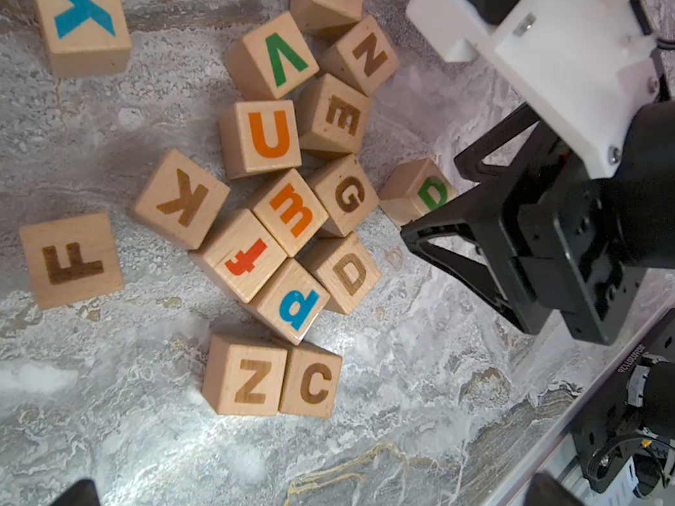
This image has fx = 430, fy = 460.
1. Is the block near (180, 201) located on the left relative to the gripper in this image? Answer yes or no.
yes
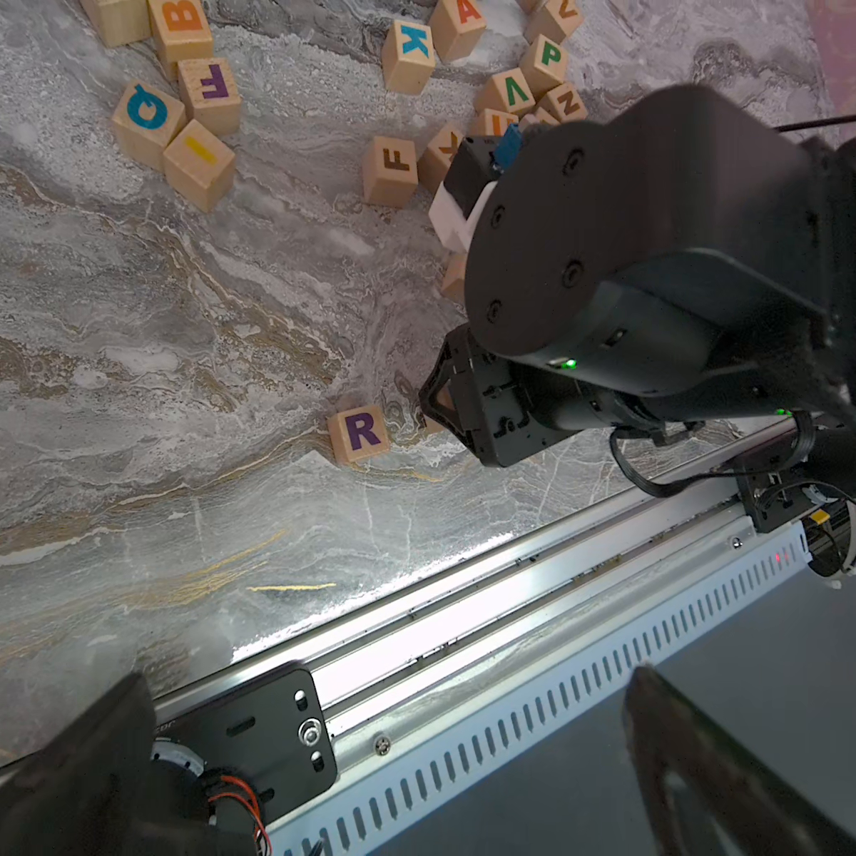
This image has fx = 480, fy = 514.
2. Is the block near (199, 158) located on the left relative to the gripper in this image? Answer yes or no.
yes
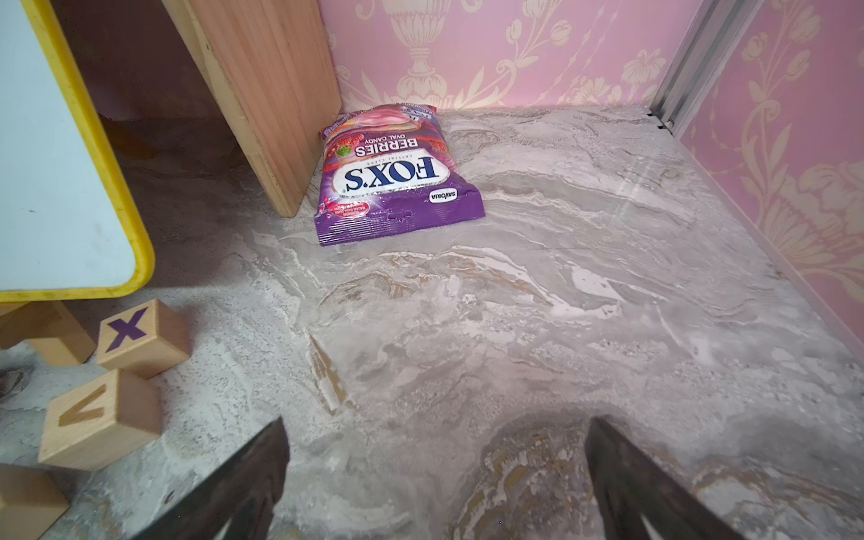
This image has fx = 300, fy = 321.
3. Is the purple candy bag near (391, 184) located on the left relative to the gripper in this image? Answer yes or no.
yes
